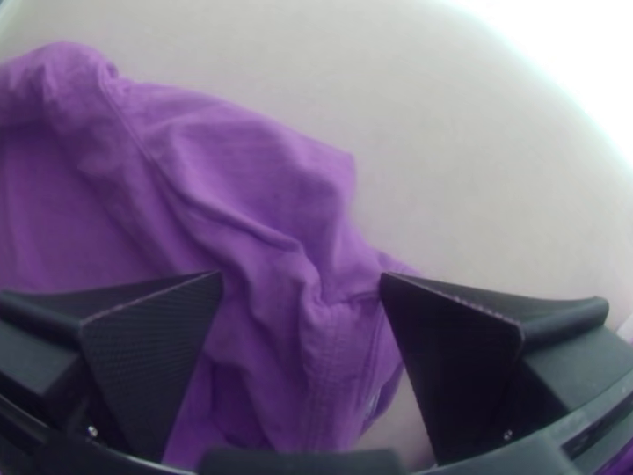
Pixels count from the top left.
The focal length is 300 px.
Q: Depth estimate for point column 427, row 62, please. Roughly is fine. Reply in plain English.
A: Point column 427, row 62 appears at a camera distance of 0.15 meters.
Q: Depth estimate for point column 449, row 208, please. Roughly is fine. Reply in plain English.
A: Point column 449, row 208 appears at a camera distance of 0.15 meters.
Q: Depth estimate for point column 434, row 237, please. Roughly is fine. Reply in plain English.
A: Point column 434, row 237 appears at a camera distance of 0.15 meters.
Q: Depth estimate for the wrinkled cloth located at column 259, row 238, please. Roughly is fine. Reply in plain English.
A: The wrinkled cloth located at column 259, row 238 appears at a camera distance of 0.13 meters.
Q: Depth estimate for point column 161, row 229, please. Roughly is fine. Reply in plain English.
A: Point column 161, row 229 appears at a camera distance of 0.13 meters.
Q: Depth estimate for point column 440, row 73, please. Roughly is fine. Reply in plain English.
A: Point column 440, row 73 appears at a camera distance of 0.15 meters.
